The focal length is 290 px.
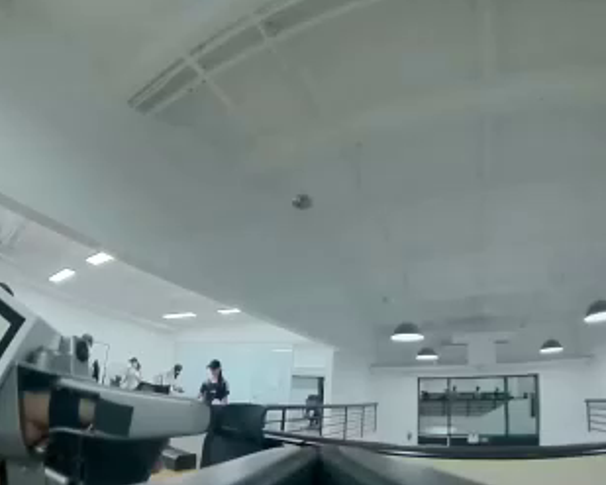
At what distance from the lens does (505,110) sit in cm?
234.1

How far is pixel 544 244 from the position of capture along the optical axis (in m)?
3.835

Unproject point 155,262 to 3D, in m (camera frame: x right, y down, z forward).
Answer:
(-1.369, 0.149, 2.616)

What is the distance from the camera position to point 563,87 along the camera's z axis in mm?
1950

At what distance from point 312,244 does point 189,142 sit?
230.8cm

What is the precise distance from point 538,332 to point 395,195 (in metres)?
5.543

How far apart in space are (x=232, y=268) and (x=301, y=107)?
1.871 metres

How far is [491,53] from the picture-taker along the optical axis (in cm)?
195.3

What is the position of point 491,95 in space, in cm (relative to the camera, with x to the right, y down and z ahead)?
(161.5, -136.7, 226.3)

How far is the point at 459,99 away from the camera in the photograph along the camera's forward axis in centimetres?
237.7

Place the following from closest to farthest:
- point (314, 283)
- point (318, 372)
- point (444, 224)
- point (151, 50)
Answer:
point (151, 50) → point (444, 224) → point (314, 283) → point (318, 372)

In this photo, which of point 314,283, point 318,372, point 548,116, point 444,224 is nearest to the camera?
point 548,116

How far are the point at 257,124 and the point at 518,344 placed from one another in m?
7.136

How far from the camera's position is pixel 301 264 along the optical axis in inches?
172.62

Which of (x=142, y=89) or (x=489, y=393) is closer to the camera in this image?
(x=142, y=89)

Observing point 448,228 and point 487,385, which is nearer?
point 448,228

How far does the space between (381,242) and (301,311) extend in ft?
5.385

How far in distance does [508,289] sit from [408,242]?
2734 millimetres

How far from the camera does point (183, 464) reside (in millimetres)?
1184

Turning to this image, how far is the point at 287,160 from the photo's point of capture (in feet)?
10.720

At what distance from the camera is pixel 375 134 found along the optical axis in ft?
9.479

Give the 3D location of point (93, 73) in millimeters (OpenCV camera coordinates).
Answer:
(-1717, -1448, 2091)

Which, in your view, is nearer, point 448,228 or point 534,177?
point 534,177
